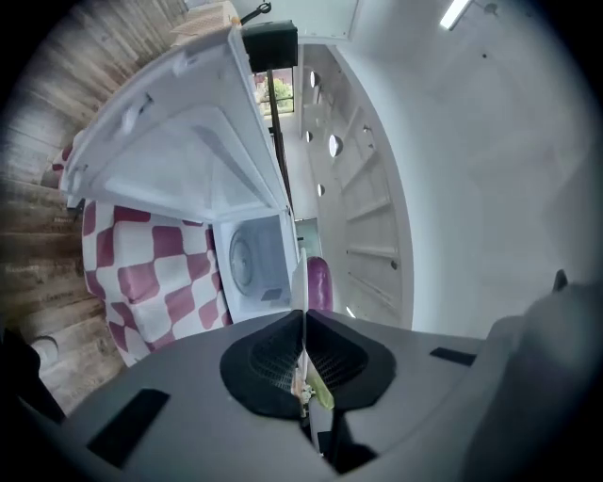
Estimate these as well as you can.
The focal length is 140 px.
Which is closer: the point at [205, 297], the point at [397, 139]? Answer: the point at [205, 297]
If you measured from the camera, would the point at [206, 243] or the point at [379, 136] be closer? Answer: the point at [206, 243]
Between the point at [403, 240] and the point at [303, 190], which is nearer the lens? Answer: the point at [403, 240]
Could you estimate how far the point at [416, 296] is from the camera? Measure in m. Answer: roughly 1.22 m
